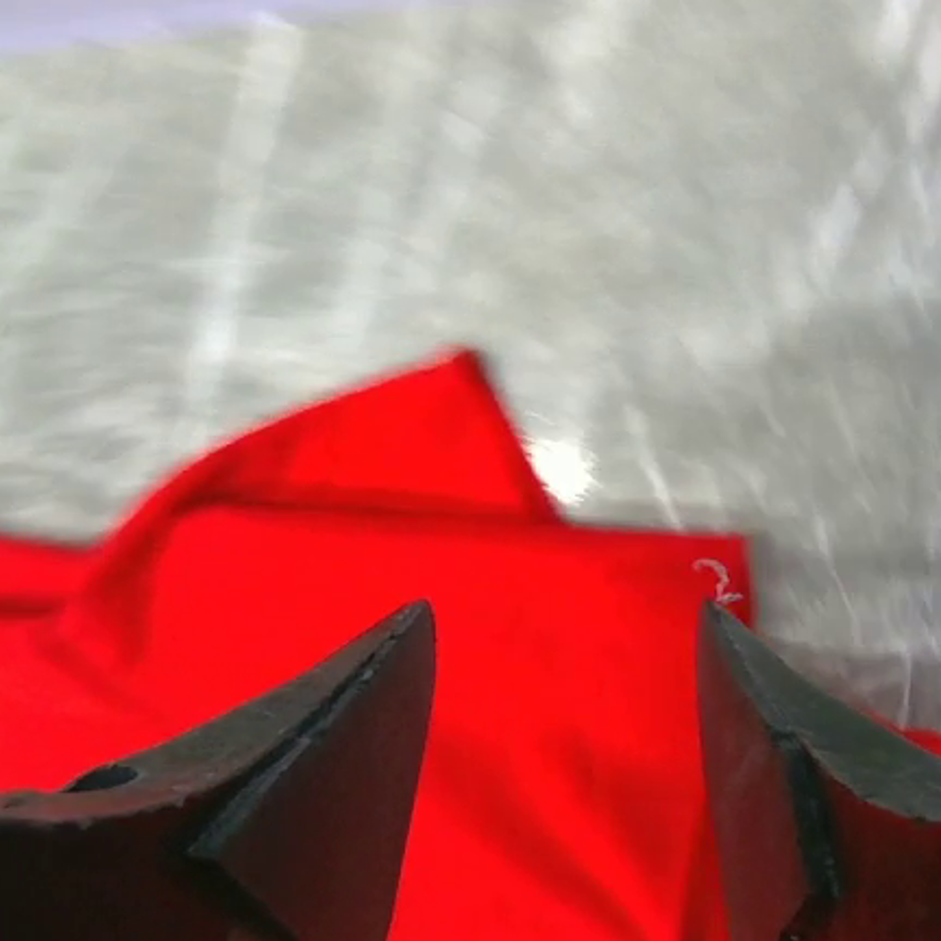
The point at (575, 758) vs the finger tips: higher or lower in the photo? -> Lower
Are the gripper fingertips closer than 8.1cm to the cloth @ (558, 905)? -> No
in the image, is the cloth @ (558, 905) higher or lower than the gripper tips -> Lower
